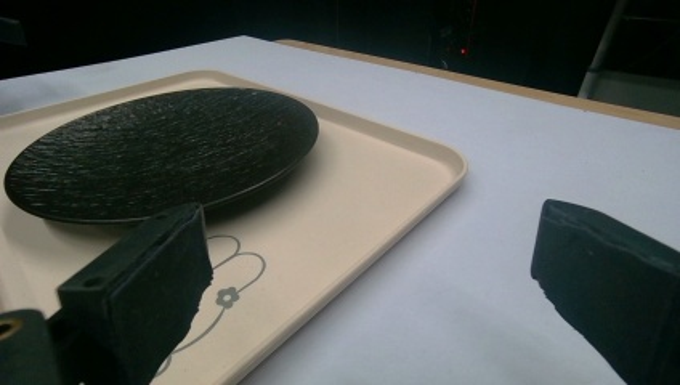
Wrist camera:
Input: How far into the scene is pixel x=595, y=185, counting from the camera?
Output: 24 centimetres
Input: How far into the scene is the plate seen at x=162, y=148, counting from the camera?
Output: 27 centimetres
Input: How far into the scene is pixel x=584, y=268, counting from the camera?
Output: 8 centimetres
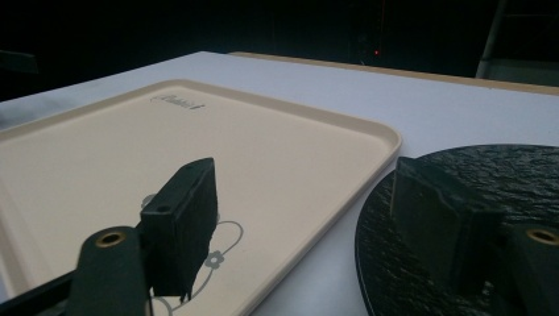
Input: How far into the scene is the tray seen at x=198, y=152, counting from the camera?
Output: 27 centimetres
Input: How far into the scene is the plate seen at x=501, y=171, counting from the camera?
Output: 18 centimetres
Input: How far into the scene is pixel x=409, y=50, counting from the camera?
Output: 167 centimetres
